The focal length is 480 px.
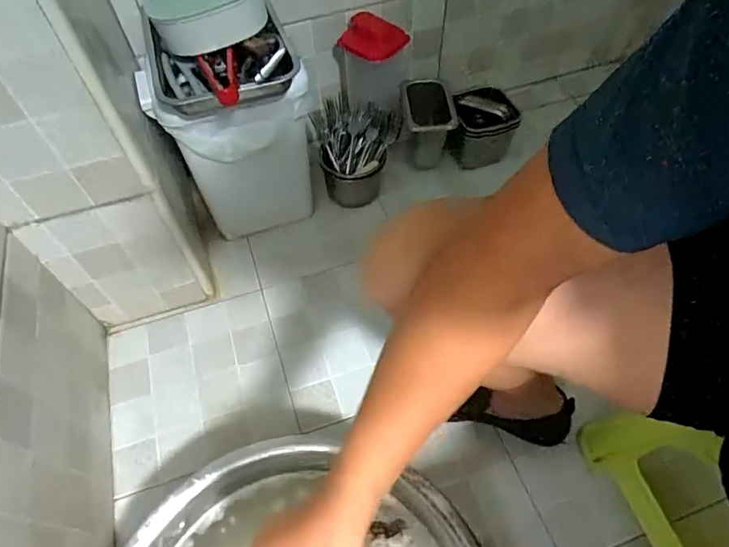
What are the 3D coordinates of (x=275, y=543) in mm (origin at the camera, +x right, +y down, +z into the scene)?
(-67, 200, 357)

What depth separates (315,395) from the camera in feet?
2.694

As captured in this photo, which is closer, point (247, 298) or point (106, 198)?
point (106, 198)

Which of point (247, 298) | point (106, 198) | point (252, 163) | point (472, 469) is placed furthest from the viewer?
point (247, 298)

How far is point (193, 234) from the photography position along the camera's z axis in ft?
2.736

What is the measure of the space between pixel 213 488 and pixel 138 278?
0.381 metres

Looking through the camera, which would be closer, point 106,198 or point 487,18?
point 106,198

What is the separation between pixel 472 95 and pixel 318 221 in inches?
17.60

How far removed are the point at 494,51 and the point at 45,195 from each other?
39.92 inches

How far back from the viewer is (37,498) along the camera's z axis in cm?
54.8

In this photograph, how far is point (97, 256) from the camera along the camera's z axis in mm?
754

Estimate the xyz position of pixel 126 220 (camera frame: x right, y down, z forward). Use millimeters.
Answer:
(-362, -80, 724)

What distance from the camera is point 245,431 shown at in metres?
0.773

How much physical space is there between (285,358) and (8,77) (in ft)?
1.784

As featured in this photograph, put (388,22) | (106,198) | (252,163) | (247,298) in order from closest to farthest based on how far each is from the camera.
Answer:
(106,198) → (252,163) → (247,298) → (388,22)

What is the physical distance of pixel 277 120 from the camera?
32.32 inches

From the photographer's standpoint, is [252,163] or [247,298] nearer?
[252,163]

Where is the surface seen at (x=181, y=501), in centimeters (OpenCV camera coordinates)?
(-22.8, 28.2, 59.4)

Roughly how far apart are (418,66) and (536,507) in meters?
0.889

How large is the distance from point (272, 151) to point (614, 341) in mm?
627

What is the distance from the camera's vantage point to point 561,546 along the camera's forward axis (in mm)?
690

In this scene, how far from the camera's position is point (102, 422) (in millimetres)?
736

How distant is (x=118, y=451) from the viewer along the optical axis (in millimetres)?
765
